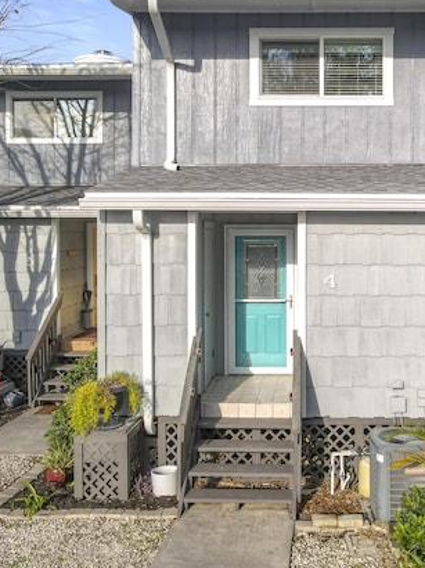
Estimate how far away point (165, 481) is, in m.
6.141
